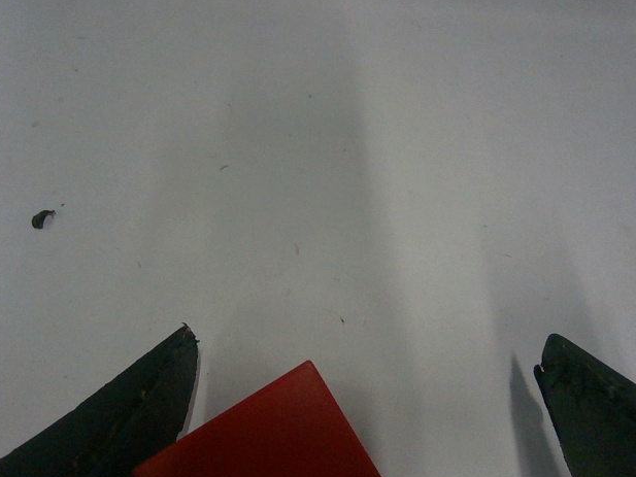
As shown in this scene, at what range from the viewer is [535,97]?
0.509ft

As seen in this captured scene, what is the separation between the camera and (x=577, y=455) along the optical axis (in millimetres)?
83

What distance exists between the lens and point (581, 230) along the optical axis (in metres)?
0.13

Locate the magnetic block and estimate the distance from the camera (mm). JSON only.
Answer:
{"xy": [268, 440], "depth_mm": 72}

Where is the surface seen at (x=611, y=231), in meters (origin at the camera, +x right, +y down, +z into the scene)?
(0.096, -0.002, 0.132)

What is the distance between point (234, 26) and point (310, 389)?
14.0 cm

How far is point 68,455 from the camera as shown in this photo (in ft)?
0.21

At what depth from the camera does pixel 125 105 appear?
141 mm

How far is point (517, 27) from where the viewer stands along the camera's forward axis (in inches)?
6.74

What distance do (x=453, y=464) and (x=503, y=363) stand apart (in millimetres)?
30

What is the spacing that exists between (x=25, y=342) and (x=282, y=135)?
9.4cm

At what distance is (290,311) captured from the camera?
0.11m

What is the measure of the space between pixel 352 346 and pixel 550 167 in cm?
9.5

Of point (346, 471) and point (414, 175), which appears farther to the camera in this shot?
point (414, 175)

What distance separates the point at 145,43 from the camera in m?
0.15

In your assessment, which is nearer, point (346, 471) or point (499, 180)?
point (346, 471)

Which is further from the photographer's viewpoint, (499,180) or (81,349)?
(499,180)

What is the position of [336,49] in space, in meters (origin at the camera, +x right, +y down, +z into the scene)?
(0.007, -0.071, 0.158)
